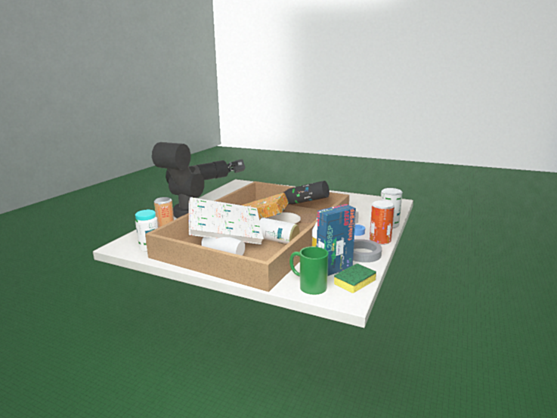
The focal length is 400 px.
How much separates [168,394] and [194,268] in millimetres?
806

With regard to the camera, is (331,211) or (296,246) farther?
(296,246)

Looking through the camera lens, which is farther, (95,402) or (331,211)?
(95,402)

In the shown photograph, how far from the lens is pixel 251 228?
1.173 m

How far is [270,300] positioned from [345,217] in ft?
0.919

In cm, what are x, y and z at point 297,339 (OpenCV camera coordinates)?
(8.9, 62.1, 190.4)

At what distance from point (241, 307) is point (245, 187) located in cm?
87.1

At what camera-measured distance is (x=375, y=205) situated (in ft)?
3.920

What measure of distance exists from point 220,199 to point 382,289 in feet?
4.319

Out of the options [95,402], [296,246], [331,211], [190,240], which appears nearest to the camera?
[331,211]

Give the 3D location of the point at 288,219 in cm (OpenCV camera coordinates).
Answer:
(3.4, 3.8, 140.3)

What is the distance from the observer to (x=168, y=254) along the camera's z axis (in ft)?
3.615

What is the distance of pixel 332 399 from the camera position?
1.567 meters

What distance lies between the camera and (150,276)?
2.480 m

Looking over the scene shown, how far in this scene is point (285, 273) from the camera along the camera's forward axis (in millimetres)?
1043

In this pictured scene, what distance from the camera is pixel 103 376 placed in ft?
5.511

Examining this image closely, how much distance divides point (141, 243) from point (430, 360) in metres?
1.345

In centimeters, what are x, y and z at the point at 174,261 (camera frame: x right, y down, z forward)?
(-28.9, 14.5, 110.0)

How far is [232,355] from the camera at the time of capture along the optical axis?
1801mm

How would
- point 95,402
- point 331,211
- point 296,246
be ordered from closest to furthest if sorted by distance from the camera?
point 331,211 → point 296,246 → point 95,402

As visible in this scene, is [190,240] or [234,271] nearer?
[234,271]

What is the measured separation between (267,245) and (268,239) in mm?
19

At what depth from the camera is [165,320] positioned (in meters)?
2.053
